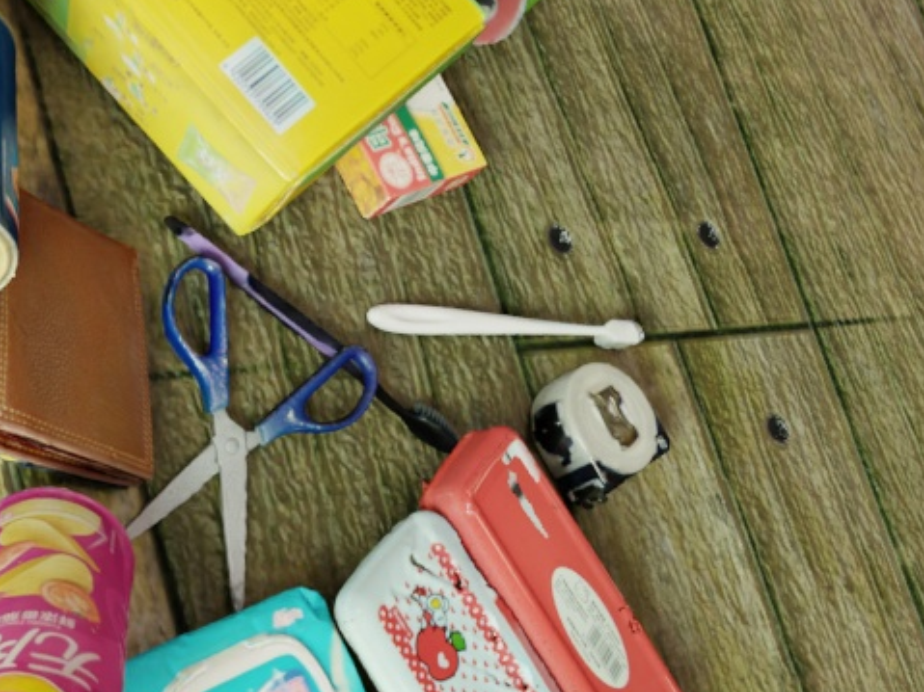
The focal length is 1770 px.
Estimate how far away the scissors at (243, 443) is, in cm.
81.7
